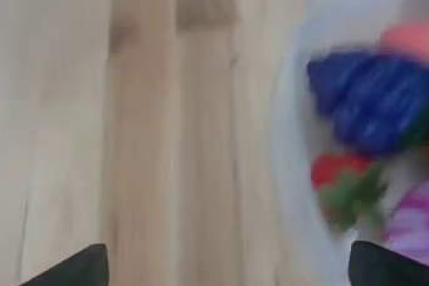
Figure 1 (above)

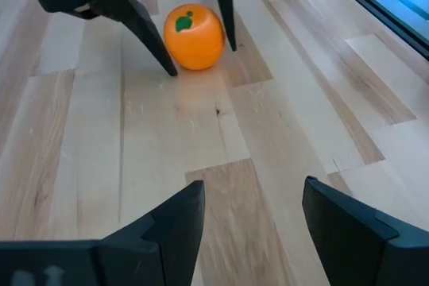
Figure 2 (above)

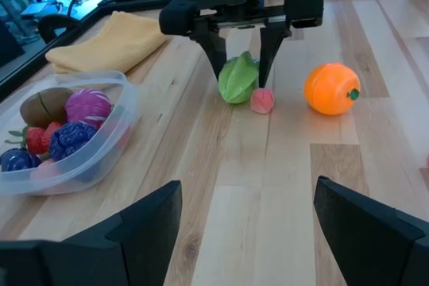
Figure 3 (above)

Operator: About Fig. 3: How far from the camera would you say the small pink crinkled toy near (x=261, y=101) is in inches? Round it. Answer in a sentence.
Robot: The distance between the lens and the small pink crinkled toy near (x=261, y=101) is 12 in.
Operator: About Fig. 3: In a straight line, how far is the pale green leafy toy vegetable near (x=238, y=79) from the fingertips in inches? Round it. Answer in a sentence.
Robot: Measured at the fingertips, my distance to the pale green leafy toy vegetable near (x=238, y=79) is 9 in.
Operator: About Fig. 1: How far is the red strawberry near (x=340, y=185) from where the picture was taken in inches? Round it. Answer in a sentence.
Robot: The camera sees the red strawberry near (x=340, y=185) at a depth of 7 in.
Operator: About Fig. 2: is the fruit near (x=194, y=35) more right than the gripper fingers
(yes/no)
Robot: No
